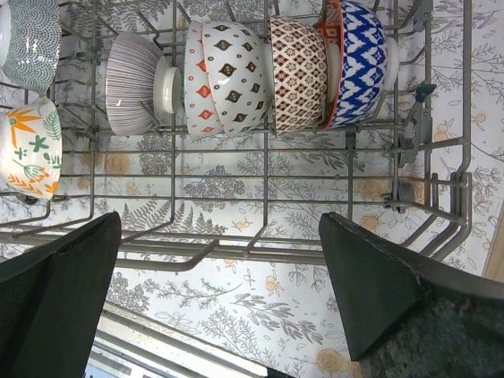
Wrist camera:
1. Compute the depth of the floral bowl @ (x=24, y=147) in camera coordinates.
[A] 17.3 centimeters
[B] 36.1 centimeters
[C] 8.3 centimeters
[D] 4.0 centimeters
[B] 36.1 centimeters
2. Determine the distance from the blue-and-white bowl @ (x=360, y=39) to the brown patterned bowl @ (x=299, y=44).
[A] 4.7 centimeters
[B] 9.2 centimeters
[A] 4.7 centimeters
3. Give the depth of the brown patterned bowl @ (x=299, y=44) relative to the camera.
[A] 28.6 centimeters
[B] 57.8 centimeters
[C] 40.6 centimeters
[A] 28.6 centimeters
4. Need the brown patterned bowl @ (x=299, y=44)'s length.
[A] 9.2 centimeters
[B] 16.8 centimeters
[A] 9.2 centimeters
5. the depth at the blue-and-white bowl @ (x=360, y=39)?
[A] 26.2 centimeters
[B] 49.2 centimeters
[A] 26.2 centimeters
